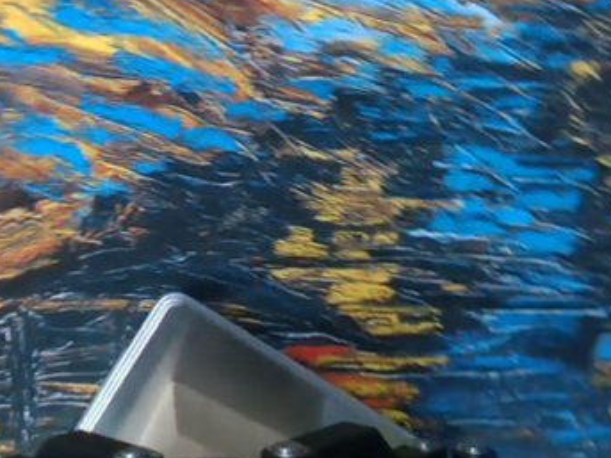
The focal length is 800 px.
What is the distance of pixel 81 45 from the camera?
279mm

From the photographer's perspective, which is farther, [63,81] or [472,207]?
[472,207]

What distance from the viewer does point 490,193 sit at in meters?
0.311

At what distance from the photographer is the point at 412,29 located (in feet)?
0.991

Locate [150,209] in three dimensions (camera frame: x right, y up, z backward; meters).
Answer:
(-0.056, 0.007, -0.286)

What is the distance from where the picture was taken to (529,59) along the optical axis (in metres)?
0.311

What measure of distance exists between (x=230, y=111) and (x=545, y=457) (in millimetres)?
178

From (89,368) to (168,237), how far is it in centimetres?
5.4

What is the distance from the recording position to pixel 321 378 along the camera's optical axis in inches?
11.67

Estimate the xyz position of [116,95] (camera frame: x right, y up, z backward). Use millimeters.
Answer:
(-68, 48, -282)

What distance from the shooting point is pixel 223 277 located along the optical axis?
0.962ft

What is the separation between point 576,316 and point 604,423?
0.043 meters

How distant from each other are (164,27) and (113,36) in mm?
19

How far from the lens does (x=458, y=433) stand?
31.3 cm

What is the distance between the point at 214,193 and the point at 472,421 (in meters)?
0.130

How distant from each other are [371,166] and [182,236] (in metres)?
0.075

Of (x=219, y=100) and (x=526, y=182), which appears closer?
(x=219, y=100)

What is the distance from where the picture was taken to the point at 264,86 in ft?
0.961

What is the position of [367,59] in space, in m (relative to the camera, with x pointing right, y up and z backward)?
(0.023, 0.063, -0.300)

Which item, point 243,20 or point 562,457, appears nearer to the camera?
point 243,20

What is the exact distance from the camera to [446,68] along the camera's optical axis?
30.5cm
